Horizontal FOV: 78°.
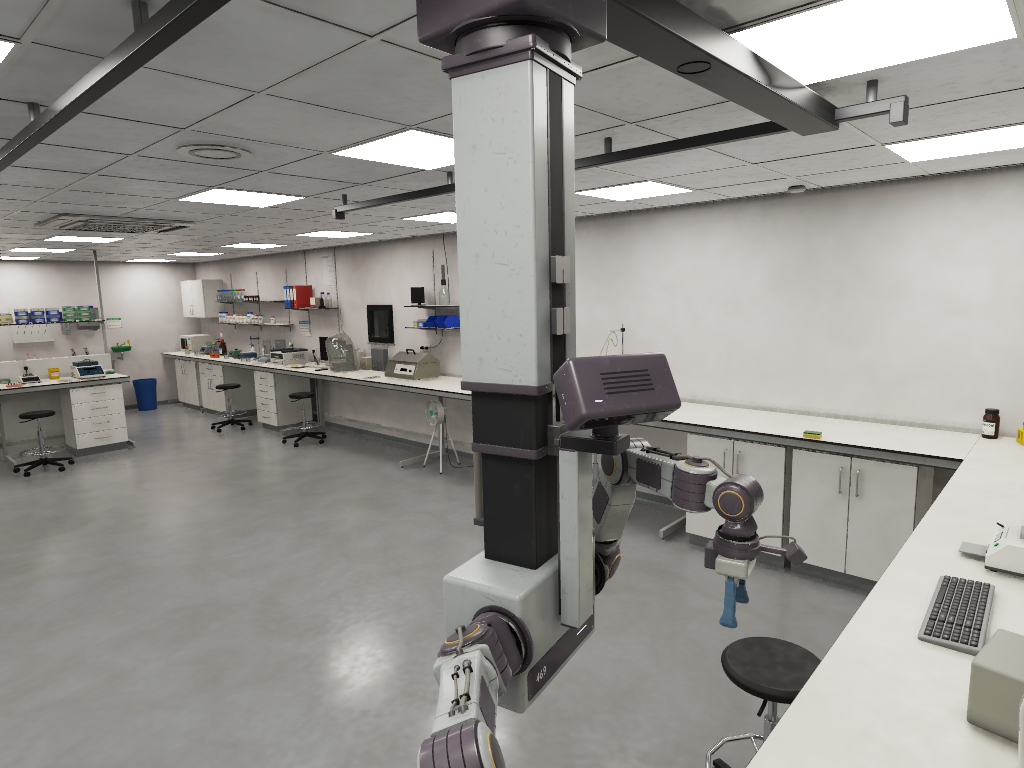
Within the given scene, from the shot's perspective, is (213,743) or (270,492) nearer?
(213,743)

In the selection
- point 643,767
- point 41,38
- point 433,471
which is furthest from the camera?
point 433,471

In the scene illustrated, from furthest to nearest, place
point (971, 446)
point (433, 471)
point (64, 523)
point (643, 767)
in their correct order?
1. point (433, 471)
2. point (64, 523)
3. point (971, 446)
4. point (643, 767)

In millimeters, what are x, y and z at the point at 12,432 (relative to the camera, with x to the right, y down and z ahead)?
(-5863, 569, 7376)

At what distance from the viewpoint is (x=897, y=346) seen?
3.994m

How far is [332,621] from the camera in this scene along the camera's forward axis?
11.584 ft

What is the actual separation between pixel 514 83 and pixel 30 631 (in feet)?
13.560

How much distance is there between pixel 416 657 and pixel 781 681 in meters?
1.872

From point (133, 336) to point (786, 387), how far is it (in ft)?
33.709

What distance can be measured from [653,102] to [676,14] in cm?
93.7

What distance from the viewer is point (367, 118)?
227.6 cm

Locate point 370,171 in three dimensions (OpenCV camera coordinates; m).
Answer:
(-0.739, -1.109, 3.280)

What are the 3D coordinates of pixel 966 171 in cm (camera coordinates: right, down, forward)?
(263.8, -123.3, 364.7)

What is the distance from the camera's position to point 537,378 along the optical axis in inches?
39.50

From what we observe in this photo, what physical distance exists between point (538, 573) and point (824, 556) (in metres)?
3.388

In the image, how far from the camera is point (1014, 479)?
2.892 metres

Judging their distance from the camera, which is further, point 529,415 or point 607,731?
point 607,731

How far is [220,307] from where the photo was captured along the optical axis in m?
10.471

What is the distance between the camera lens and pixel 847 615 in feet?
11.365

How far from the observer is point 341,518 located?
5.157 meters

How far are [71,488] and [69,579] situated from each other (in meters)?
2.472

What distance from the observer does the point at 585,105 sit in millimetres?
2191

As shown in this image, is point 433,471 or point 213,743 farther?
point 433,471
